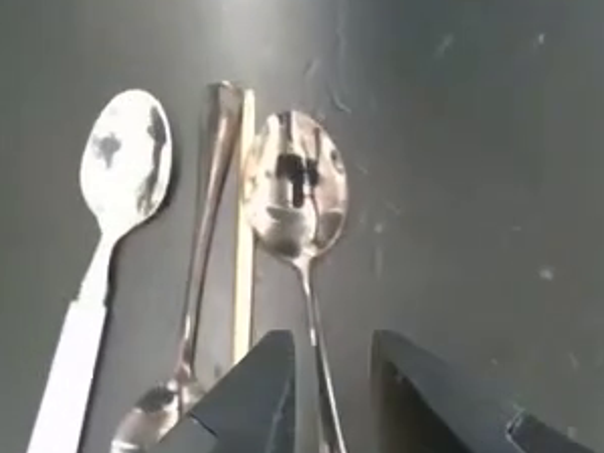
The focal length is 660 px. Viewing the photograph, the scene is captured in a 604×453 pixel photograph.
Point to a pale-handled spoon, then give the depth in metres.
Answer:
[116,197], 0.243 metres

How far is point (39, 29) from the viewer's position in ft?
0.90

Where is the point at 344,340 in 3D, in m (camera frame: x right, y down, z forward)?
(0.015, 0.042, 0.239)

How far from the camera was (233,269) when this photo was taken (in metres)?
0.24

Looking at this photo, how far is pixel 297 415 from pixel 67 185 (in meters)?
0.12

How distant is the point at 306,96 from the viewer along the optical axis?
263 mm

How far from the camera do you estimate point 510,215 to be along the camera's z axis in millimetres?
249

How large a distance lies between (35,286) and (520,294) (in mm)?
181

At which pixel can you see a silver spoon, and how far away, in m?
(302, 197), 0.253 m

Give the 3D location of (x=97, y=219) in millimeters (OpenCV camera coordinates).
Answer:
(-79, -3, 251)

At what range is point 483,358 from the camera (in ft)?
0.78

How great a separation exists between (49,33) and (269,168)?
11.1 centimetres

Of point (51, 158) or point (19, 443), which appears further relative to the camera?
point (51, 158)

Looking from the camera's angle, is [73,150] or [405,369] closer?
[405,369]

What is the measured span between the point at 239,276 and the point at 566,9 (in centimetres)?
17.0

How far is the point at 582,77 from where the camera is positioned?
0.26 m

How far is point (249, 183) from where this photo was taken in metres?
0.25

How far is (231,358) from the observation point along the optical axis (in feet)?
0.78

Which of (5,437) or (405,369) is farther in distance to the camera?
(5,437)
